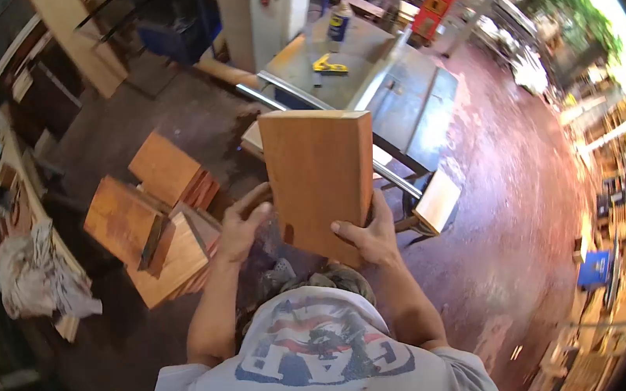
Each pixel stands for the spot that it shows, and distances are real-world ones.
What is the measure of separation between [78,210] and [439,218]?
2.881 metres

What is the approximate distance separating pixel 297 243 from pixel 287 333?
7.98 inches

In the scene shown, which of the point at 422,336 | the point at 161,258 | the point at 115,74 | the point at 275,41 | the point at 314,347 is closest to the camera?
the point at 314,347

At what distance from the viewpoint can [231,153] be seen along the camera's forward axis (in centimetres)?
152.2

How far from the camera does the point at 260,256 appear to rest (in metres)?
1.333

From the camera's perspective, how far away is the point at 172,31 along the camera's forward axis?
4.150 ft

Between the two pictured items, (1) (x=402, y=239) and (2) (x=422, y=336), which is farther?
(1) (x=402, y=239)

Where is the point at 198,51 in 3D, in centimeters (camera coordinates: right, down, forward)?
(-81.7, -104.7, 137.6)

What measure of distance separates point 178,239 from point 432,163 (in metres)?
0.795

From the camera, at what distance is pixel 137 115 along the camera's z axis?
57.43 inches

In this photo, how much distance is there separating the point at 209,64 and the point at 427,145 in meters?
1.546

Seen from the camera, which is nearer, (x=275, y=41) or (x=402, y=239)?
(x=275, y=41)

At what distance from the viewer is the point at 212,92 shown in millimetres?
1502

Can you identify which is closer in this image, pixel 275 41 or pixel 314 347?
pixel 314 347

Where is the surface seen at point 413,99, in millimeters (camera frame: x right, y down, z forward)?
(328, -305, 689)

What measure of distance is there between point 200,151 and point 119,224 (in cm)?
104.9

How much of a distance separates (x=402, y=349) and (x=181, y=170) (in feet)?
2.508

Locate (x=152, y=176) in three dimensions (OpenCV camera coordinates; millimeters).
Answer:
(-562, -63, 710)

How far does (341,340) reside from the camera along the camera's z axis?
281 mm

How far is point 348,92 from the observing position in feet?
2.168

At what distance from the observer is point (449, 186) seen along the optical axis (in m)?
1.069

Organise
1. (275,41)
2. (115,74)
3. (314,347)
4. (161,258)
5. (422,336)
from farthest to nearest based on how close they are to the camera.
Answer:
(115,74), (275,41), (161,258), (422,336), (314,347)

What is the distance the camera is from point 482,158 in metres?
1.738
